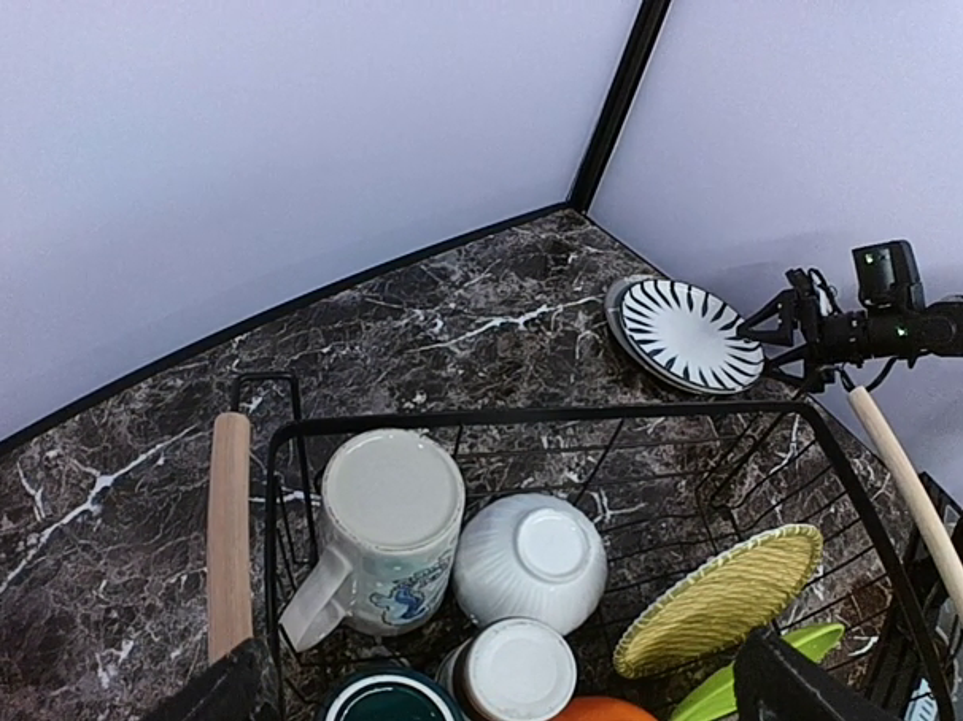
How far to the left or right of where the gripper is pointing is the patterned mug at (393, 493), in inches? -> Around 2.2 in left.
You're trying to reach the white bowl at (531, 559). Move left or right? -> Looks like right.
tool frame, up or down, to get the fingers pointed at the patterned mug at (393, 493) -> For pointing at the patterned mug at (393, 493), the required vertical shift in the gripper's own frame is down.
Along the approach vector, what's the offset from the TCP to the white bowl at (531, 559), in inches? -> Roughly 8.1 in ahead of the tips.
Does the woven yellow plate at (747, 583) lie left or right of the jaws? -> Right, as far as I can tell.
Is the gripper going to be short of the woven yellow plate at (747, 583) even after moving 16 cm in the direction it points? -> yes
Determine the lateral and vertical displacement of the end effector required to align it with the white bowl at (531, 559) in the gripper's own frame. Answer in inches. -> To center the white bowl at (531, 559) on the tool axis, the gripper moves 0.8 in right and 6.2 in down.
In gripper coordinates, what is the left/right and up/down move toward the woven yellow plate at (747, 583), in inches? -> The gripper should go 7.3 in right and 7.7 in down.
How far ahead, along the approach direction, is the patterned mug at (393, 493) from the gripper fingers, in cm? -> Approx. 16.2 cm.
